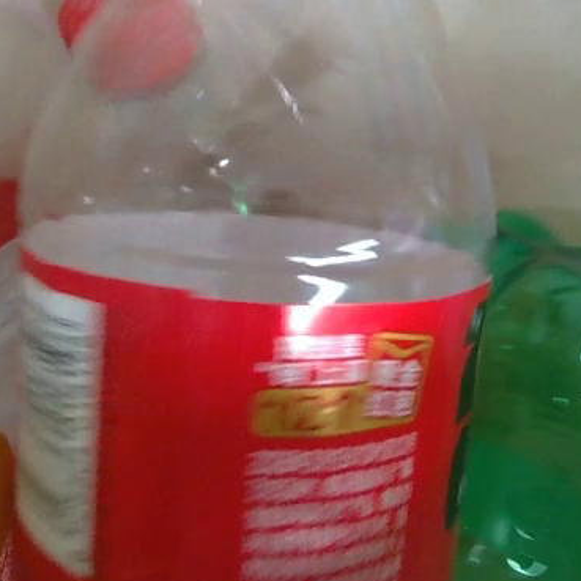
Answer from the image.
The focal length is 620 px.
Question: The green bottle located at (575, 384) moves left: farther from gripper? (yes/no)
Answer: no

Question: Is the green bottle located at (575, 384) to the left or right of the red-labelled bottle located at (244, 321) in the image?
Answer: right

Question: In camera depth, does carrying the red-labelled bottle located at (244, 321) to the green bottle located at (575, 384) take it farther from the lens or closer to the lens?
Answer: farther

